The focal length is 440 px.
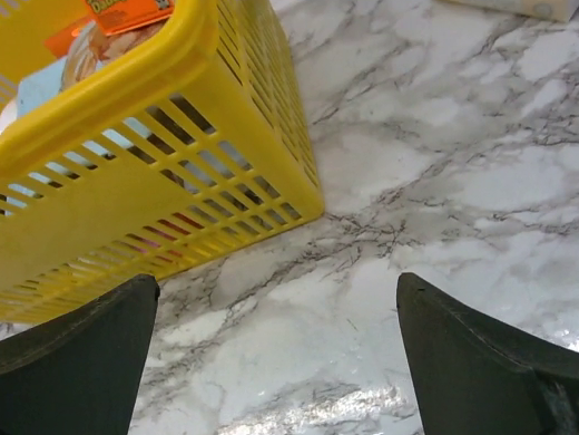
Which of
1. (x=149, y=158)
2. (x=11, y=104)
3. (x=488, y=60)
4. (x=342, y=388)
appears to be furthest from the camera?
(x=11, y=104)

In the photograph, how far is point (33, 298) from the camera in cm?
43.1

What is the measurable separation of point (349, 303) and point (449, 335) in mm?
265

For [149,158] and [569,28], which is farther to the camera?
[569,28]

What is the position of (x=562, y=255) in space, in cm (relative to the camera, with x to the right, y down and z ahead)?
(19.1, 2.7, 30.1)

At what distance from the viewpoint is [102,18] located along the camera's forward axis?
327 millimetres

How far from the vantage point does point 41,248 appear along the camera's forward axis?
0.343 metres

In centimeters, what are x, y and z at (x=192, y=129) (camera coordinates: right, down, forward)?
(-5.5, -5.0, 25.0)

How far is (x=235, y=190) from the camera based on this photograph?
325 mm

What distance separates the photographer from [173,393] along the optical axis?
404mm

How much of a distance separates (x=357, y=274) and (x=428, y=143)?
0.132 metres

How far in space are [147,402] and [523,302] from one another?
341 millimetres

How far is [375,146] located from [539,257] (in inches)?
6.66

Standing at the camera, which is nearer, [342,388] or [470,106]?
[342,388]

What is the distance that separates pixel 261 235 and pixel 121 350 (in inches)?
11.37

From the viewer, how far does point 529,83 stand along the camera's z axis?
0.363 meters

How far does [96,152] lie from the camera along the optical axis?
260 millimetres

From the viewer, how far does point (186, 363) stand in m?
0.410

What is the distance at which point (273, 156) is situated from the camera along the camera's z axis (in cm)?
30.1

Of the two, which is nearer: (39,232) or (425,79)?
(39,232)

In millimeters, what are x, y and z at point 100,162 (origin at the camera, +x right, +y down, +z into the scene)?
(-113, -33, 261)

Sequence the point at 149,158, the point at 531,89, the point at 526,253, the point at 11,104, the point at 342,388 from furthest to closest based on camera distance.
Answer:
the point at 11,104, the point at 531,89, the point at 342,388, the point at 526,253, the point at 149,158

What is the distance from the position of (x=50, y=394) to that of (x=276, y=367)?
0.981 feet
